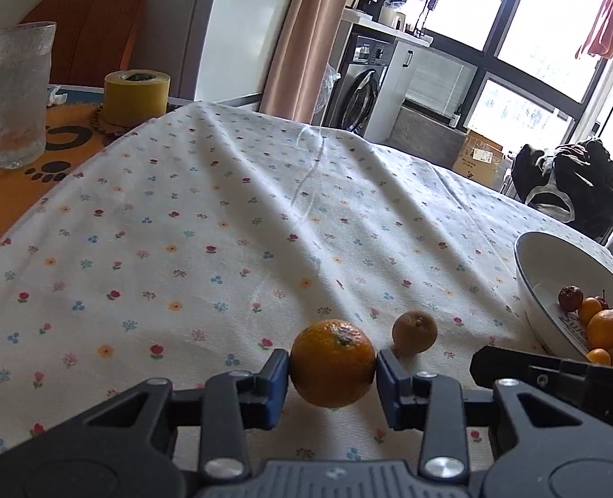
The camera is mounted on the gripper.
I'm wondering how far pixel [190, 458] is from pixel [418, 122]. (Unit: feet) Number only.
9.4
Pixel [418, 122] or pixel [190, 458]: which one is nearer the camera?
pixel [190, 458]
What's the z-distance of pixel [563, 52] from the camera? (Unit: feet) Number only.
6.3
